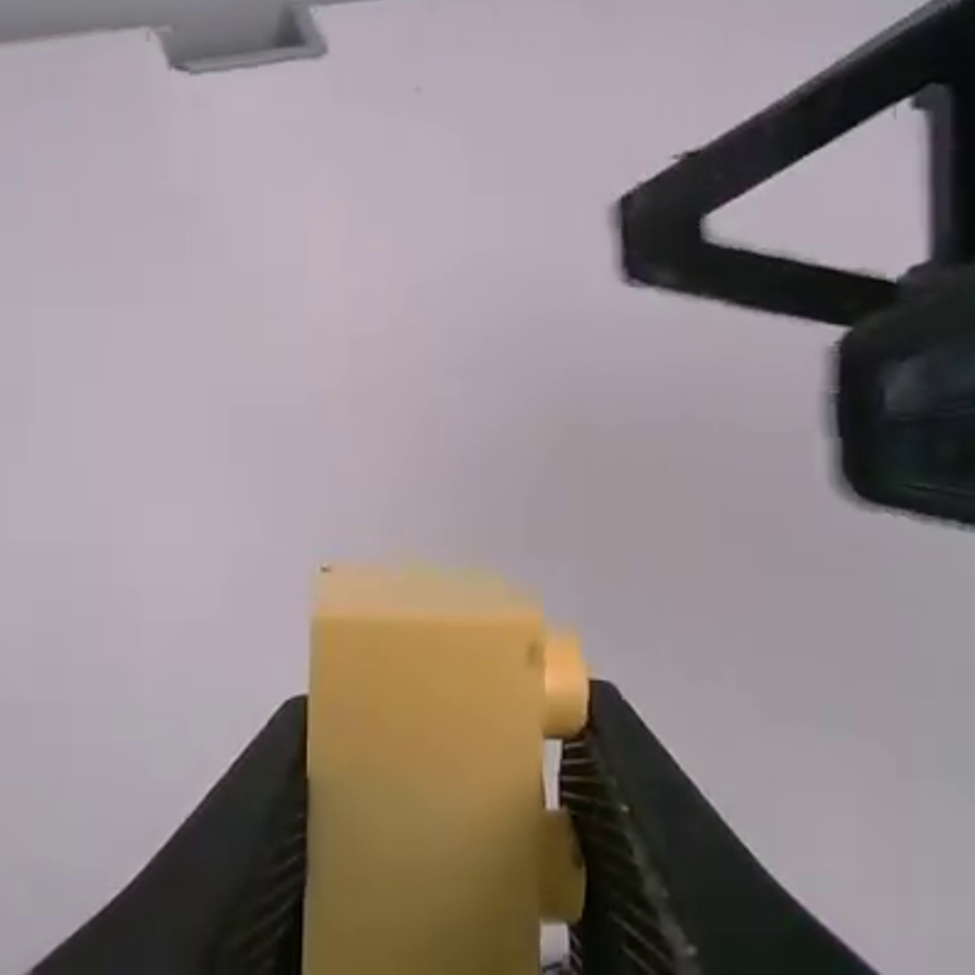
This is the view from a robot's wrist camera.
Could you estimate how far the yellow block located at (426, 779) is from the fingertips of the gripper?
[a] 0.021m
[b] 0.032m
[a] 0.021m
